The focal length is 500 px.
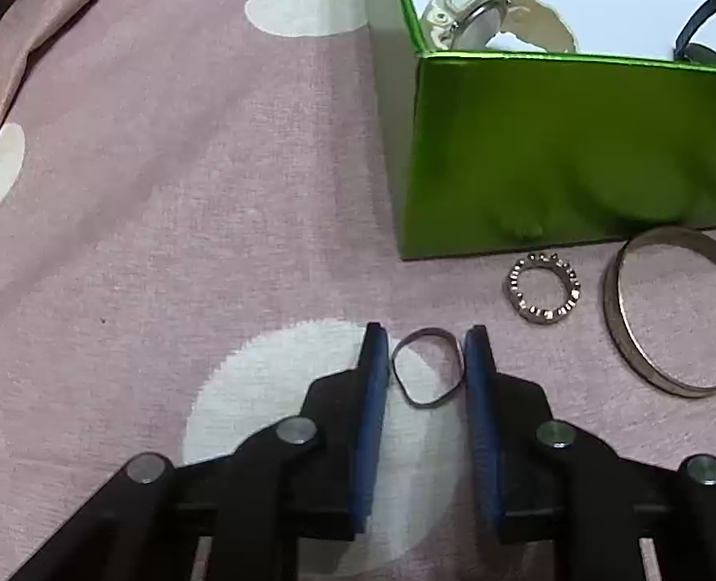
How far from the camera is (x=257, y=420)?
0.409 feet

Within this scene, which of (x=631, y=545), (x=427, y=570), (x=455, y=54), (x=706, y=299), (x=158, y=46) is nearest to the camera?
(x=631, y=545)

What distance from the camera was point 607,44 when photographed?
0.198 meters

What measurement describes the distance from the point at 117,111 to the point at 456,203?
0.148 metres

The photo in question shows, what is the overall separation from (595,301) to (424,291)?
53mm

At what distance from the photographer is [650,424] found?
0.119 m

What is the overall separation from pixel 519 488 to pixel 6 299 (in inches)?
6.43

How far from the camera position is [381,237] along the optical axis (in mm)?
150

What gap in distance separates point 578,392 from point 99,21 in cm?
28.4

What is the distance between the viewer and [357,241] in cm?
14.9

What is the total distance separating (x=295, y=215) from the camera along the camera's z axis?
0.505 ft

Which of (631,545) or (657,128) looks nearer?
(631,545)

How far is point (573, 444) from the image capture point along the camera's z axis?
0.076 m

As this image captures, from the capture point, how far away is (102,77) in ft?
0.630

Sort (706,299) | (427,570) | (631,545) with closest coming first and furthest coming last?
(631,545), (427,570), (706,299)

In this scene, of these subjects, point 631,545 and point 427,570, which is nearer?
point 631,545

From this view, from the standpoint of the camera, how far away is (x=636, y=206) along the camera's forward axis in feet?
0.422

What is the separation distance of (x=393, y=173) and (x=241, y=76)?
0.302ft

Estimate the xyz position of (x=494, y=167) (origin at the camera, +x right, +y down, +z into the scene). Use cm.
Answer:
(3.2, -2.9, 11.0)

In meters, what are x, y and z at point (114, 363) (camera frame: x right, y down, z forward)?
(-0.071, 0.023, 0.131)

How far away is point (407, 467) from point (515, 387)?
3.9 centimetres

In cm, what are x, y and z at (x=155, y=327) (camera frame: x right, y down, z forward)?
(-6.0, 1.2, 13.7)

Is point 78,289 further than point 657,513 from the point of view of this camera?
Yes
